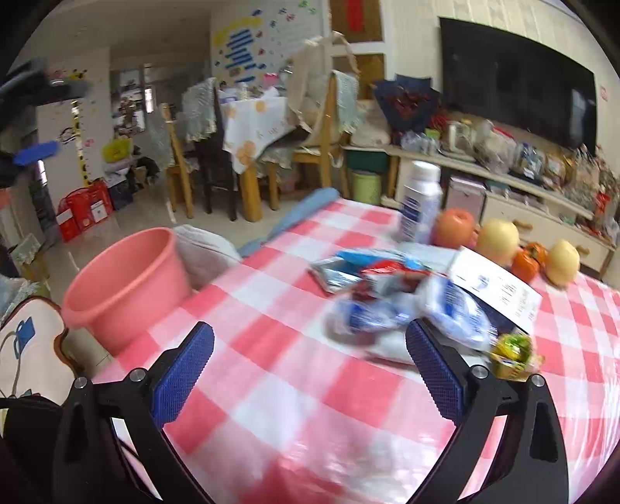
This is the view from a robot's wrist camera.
lens-to-white bottle at x=421, y=202 distance (cm): 31.5
3D distance between the white paper sheet at x=496, y=287 and the white bottle at x=421, y=202 (cm): 16.3
the checked counter at x=271, y=388 camera depth (cm): 18.7
distant one of the spot at pixel x=354, y=389, the spot at pixel x=504, y=154: spot at pixel x=504, y=154
viewer distance to the spot at pixel x=269, y=153 (cm): 137.2
